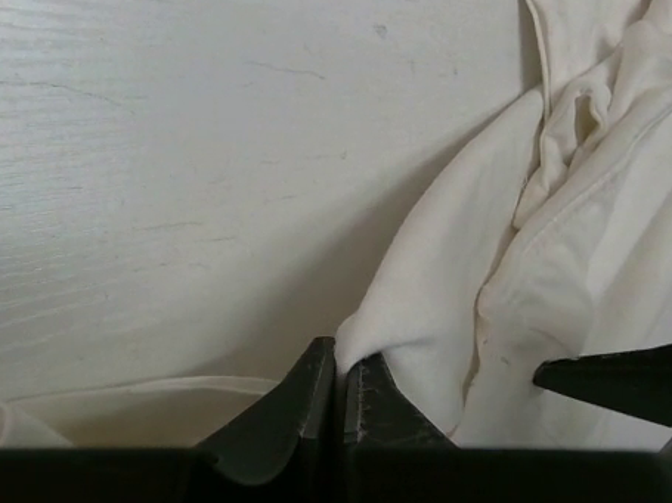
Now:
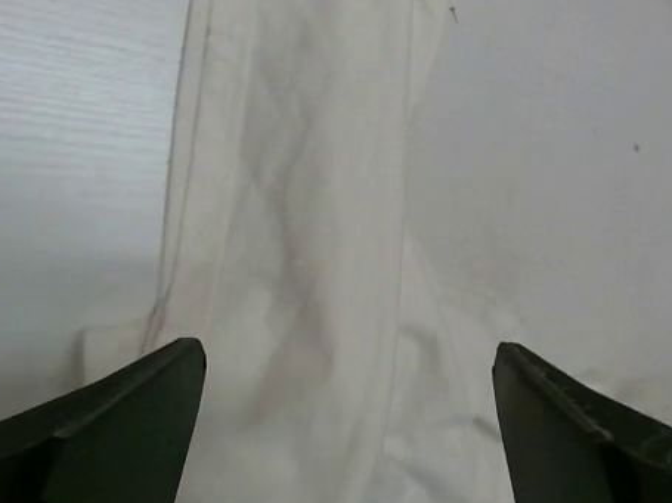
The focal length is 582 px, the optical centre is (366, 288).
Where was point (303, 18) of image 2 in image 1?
out of view
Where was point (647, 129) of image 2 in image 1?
out of view
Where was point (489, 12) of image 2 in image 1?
out of view
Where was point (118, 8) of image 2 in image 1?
out of view
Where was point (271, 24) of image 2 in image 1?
out of view
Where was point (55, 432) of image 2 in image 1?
on the gripper
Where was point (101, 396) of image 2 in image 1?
on the gripper
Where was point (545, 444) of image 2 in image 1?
on the gripper
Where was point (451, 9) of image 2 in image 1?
out of view
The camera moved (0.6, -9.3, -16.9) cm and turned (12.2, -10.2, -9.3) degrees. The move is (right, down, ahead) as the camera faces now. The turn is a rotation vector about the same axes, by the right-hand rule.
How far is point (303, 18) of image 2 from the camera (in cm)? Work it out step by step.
Same point in image 1: out of view, so can't triangulate
Estimated depth ≈ 29.4 cm
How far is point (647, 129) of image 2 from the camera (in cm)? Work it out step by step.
Same point in image 1: out of view, so can't triangulate
Estimated depth ≈ 46.3 cm
